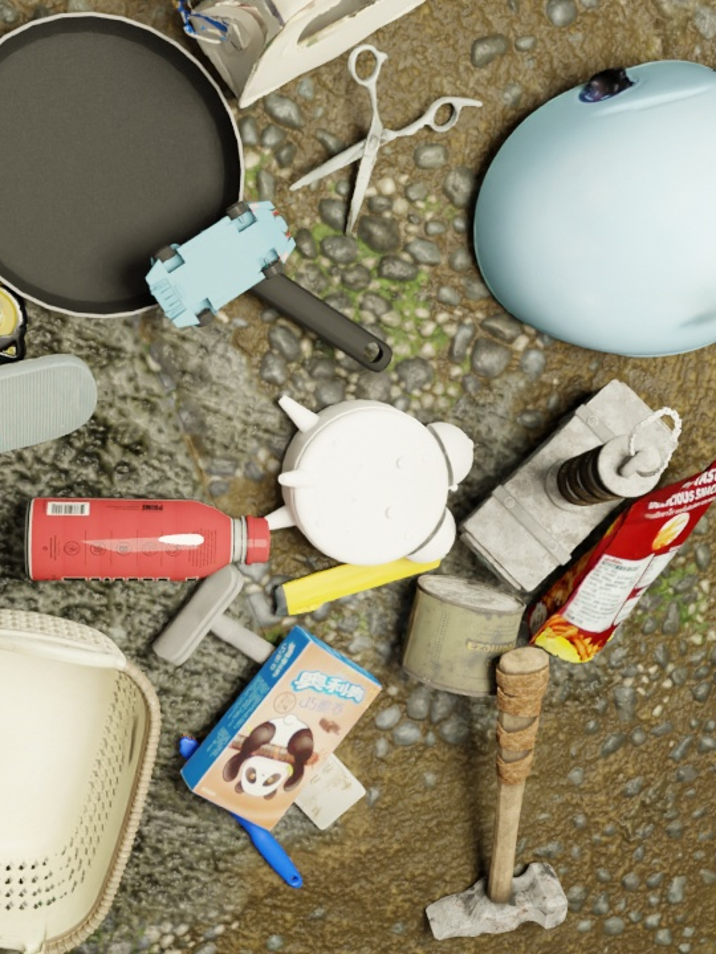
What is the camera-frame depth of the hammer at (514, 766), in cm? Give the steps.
Edge pixels: (525, 646), (545, 928)
Actual size parallel to the image plane ≈ 23.6 cm
Apparent size = sqrt((545 - 525)^2 + (928 - 646)^2) = 283 px
Focal length ≈ 1220 px
Distance = focal length * actual size / apparent size = 1220 * 23.6 / 283 = 101.7 cm
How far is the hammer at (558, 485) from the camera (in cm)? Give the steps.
Edge pixels: (498, 577), (669, 408)
Actual size parallel to the image plane ≈ 17.2 cm
Apparent size = sqrt((669 - 498)^2 + (577 - 408)^2) = 240 px
Distance = focal length * actual size / apparent size = 1220 * 17.2 / 240 = 87.4 cm
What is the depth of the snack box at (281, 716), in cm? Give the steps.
Edge pixels: (359, 666), (242, 817)
Actual size parallel to the image plane ≈ 15.3 cm
Apparent size = sqrt((359 - 242)^2 + (817 - 666)^2) = 191 px
Distance = focal length * actual size / apparent size = 1220 * 15.3 / 191 = 97.7 cm
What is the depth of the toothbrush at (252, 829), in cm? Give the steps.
Edge pixels: (179, 738), (300, 887)
Actual size parallel to the image plane ≈ 16.0 cm
Apparent size = sqrt((300 - 179)^2 + (887 - 738)^2) = 192 px
Distance = focal length * actual size / apparent size = 1220 * 16.0 / 192 = 101.7 cm
